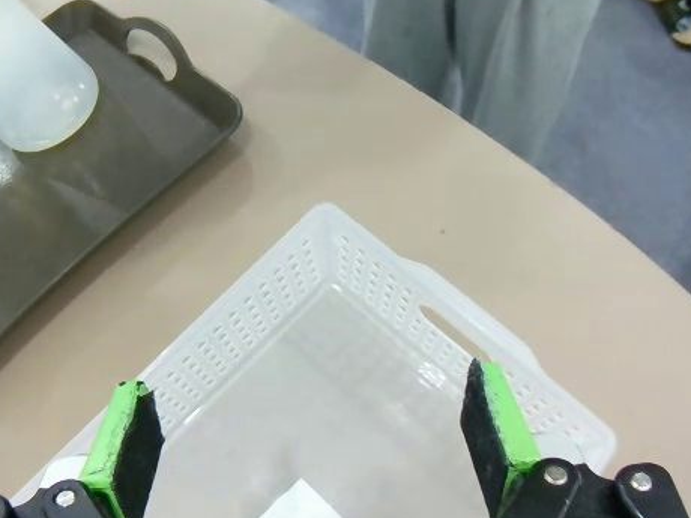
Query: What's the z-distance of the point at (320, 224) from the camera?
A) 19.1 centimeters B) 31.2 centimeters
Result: B
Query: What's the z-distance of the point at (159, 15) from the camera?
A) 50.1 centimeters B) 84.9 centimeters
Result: A
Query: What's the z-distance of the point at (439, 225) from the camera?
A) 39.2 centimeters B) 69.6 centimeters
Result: A
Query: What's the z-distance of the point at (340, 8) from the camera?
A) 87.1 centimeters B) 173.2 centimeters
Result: B
